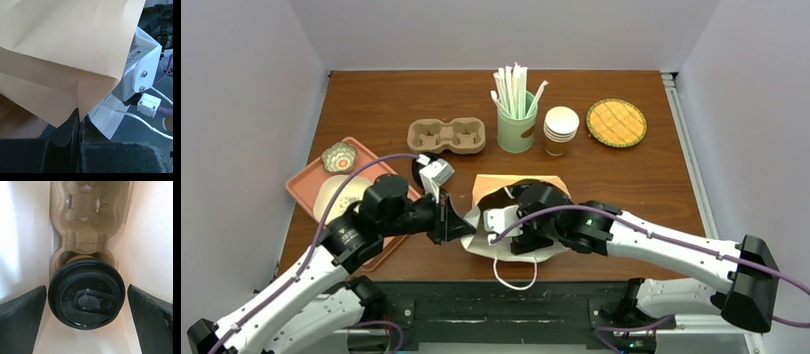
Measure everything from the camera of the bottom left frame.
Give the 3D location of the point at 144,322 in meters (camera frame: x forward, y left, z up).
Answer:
(0.104, -0.043, -0.041)

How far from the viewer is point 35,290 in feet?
0.40

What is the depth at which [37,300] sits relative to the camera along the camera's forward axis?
0.12 meters

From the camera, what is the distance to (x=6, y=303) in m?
0.09

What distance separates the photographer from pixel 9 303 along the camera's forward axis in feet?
0.30

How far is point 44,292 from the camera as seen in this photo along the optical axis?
142 millimetres

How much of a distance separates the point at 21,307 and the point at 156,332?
0.09 metres

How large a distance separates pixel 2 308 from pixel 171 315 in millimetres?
94

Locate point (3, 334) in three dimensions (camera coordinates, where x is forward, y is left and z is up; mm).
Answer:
(73, 44, -35)

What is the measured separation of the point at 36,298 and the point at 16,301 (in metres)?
0.02

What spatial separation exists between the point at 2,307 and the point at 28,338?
3.5cm

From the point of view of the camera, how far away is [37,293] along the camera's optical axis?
122mm

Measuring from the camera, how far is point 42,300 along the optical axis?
0.445 feet

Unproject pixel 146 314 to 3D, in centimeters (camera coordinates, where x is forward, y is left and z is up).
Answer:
(9.9, -4.3, -3.3)

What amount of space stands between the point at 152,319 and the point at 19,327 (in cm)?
8.6

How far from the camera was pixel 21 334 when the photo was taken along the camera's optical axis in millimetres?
92

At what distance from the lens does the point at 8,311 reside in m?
0.08
